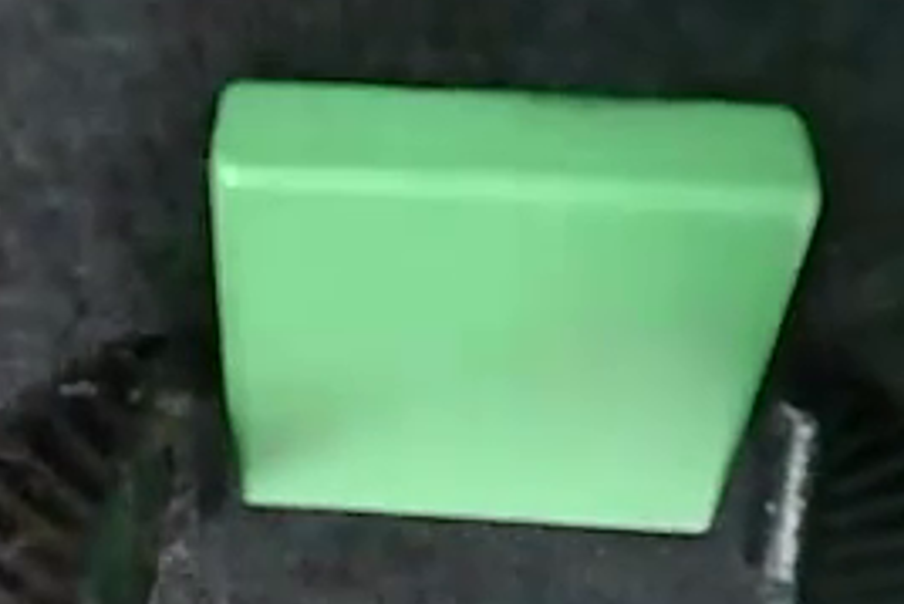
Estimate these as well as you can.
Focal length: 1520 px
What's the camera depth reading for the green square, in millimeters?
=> Approximately 109 mm.
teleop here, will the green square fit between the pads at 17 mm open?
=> No.
